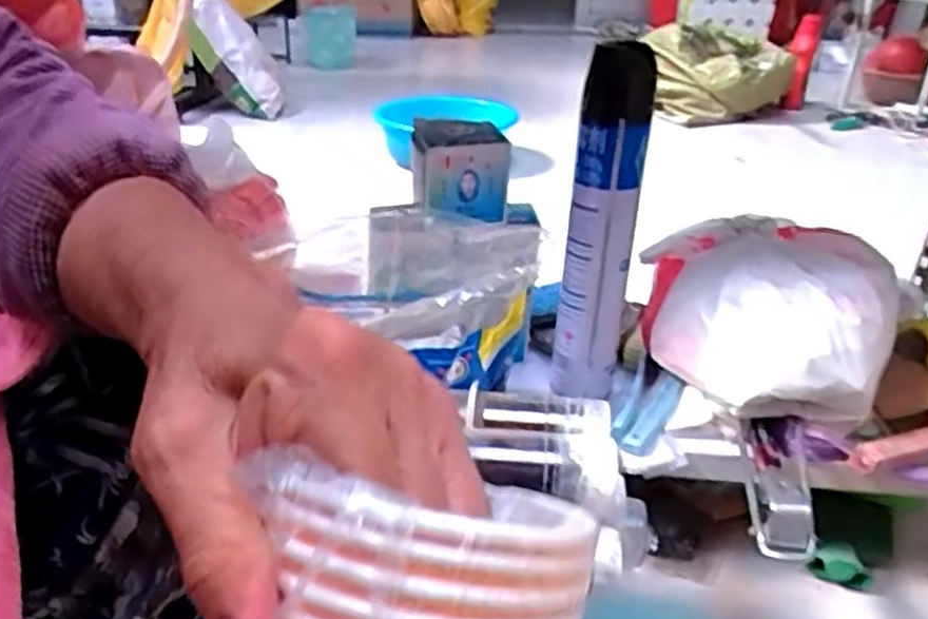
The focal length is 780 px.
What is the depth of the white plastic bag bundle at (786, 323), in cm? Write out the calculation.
Edges: (643, 318), (902, 318)
Physical span: about 25.1 cm
Span in pixels = 902 - 643 = 259 px
Depth = focal length * physical span / span in pixels = 780 * 25.1 / 259 = 75.6 cm
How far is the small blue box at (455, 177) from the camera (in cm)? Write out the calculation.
Edges: (461, 120), (461, 216)
Physical span: about 9.6 cm
Span in pixels = 216 - 120 = 96 px
Depth = focal length * physical span / span in pixels = 780 * 9.6 / 96 = 78.0 cm
